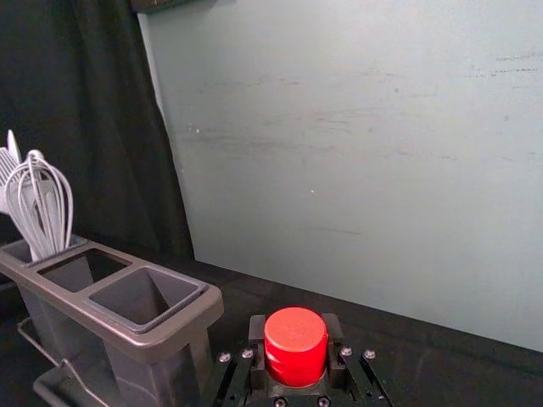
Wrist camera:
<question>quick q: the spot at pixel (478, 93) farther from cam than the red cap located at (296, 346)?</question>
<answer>Yes</answer>
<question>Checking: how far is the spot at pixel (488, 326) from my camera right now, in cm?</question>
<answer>65.9 cm</answer>
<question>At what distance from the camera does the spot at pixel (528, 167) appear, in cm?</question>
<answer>53.3 cm</answer>
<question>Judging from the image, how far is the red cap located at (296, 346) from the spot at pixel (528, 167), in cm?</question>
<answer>58.3 cm</answer>
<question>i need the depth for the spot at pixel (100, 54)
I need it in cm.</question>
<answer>80.0 cm</answer>
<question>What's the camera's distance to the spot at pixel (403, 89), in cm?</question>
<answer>59.1 cm</answer>
